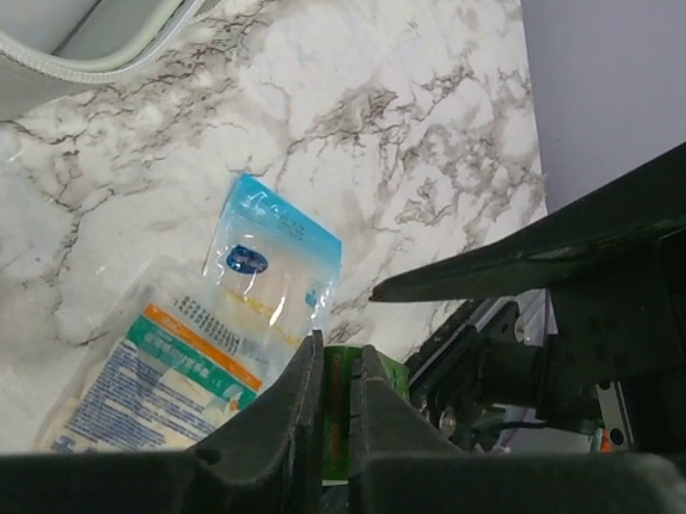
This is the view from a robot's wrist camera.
The distance from the surface at (38, 148) to the surface at (208, 311) is 10.8 cm.
The distance from the camera to the surface at (38, 148) is 24.1 cm.
From the viewpoint of this photo, the surface at (574, 325) is 19.9 cm away.
The segment joining the surface at (574, 325) and the surface at (137, 254) has a length of 20.3 cm.
Of the surface at (58, 316) and the surface at (208, 311), the camera is closer to the surface at (58, 316).
Between the surface at (637, 6) and the surface at (249, 51), the lens is nearest to the surface at (249, 51).
